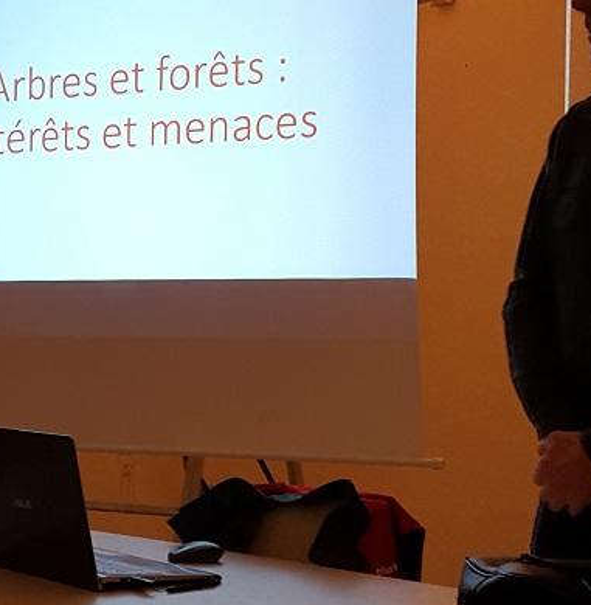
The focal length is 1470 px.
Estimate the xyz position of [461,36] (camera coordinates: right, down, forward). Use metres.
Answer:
(0.47, -0.76, 4.14)

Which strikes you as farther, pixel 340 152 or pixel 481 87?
pixel 481 87

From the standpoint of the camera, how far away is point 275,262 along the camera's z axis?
3.12m

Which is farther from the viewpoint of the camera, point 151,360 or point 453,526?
point 453,526

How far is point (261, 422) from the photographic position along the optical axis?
3.14 meters

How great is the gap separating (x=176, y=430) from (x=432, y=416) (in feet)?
3.75

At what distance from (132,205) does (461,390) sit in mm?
1241

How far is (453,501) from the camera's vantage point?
4098 millimetres

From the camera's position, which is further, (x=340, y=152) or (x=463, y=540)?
(x=463, y=540)

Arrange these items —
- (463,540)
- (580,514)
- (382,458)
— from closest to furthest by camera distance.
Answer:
(580,514) < (382,458) < (463,540)

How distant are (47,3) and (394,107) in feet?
3.13

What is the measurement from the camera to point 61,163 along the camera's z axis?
3.38m

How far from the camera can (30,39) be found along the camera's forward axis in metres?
3.44

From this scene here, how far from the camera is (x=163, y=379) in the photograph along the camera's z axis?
3.25m

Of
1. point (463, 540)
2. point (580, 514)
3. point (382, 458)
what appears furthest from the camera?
point (463, 540)

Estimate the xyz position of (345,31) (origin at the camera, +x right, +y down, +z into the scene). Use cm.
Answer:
(10, -56, 305)

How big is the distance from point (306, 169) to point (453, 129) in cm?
118

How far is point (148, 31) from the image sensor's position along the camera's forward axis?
3.30 metres

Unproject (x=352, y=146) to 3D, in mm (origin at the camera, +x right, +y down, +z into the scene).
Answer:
(118, -322, 3024)

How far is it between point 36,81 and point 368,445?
117 centimetres

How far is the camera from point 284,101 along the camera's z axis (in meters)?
3.12

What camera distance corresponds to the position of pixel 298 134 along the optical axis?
3.10 metres

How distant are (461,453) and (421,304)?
46 centimetres
